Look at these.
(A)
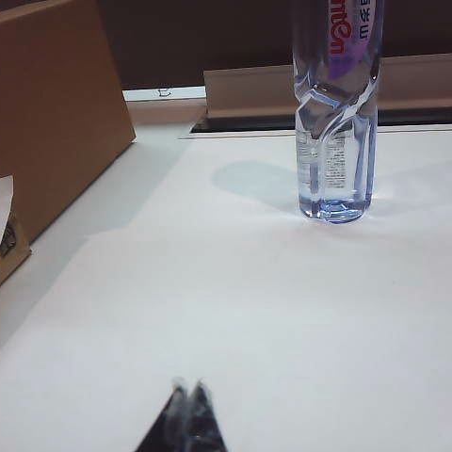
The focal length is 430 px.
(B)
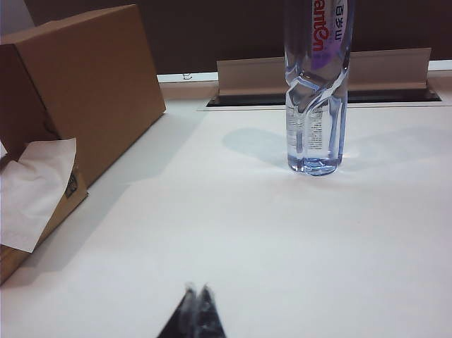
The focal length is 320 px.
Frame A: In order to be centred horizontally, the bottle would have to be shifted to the left.
